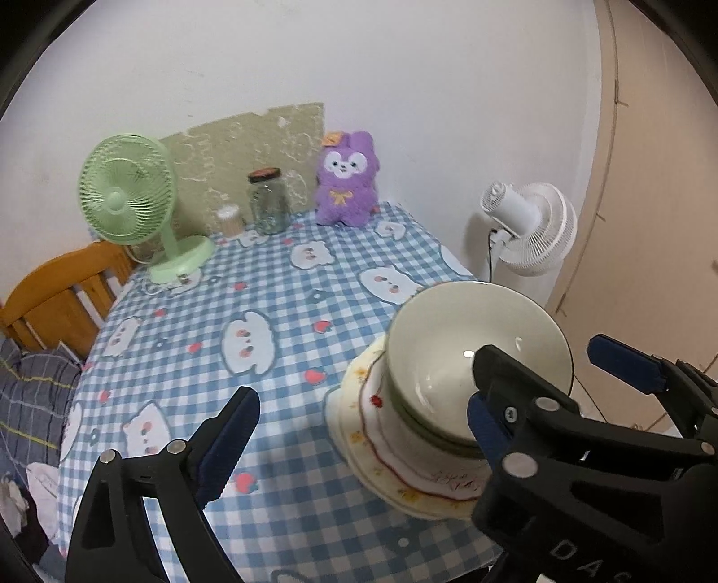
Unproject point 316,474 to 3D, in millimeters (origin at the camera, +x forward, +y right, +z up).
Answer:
(219, -42, -147)

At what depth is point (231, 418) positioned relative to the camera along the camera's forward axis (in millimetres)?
86

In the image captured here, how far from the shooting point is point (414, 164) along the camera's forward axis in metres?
0.64

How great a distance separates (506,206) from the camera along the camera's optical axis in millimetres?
577

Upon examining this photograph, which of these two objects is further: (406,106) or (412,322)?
(406,106)

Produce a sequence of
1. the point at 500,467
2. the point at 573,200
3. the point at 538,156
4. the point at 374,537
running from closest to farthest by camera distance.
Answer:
the point at 500,467, the point at 374,537, the point at 538,156, the point at 573,200

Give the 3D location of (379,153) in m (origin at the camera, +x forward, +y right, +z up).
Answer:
(0.599, 0.043, 0.397)

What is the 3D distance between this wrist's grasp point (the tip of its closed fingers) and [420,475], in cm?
10.1

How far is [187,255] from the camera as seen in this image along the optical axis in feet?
1.61

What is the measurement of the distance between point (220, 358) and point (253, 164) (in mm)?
458

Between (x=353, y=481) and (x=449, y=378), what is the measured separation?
128 mm

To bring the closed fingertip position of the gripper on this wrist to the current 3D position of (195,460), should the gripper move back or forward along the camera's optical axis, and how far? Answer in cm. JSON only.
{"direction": "back", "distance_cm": 6.7}

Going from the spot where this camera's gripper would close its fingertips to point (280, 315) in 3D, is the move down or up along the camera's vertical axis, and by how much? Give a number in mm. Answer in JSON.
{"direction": "up", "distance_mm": 32}

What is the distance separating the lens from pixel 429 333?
190 millimetres

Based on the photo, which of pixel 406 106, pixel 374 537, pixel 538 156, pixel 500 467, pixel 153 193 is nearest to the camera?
pixel 500 467

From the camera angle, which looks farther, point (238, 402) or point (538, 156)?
point (538, 156)

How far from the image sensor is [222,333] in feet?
1.16

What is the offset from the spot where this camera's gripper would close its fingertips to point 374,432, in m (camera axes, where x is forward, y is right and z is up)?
(0.071, 0.009, -0.058)

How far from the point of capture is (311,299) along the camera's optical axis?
1.318 feet

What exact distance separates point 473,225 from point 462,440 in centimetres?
84.4

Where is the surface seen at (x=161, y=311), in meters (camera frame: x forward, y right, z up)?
(0.393, -0.353, 0.005)

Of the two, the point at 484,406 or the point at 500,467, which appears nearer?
the point at 500,467

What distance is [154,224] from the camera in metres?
0.37

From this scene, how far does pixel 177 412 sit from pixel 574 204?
1.43 metres

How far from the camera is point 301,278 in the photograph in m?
0.44

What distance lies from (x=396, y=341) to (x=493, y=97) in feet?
2.65

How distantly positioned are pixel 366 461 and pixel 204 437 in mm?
148
